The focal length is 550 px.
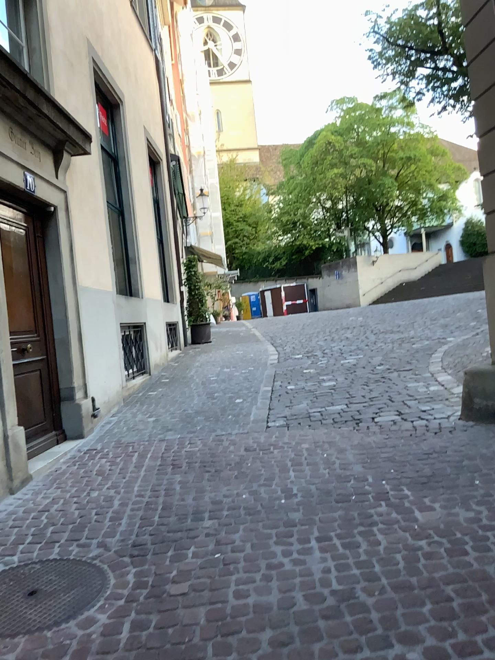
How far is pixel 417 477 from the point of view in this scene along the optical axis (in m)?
3.55

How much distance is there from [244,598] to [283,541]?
1.70 ft

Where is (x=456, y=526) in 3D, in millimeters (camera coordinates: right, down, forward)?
(1066, 1032, 2793)

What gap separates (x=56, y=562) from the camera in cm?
291

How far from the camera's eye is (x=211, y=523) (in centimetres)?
320

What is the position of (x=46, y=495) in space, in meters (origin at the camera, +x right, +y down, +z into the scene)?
(-1.40, 1.21, 3.86)

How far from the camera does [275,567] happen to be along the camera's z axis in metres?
2.63

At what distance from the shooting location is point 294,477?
379 cm

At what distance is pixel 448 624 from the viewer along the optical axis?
2.07 meters

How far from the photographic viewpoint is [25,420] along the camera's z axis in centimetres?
472

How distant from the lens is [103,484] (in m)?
4.00

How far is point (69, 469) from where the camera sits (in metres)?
4.41

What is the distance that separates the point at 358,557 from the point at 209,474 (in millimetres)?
1618

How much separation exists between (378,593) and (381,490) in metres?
1.12

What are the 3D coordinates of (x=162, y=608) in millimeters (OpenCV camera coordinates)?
(-368, 1253, 2412)
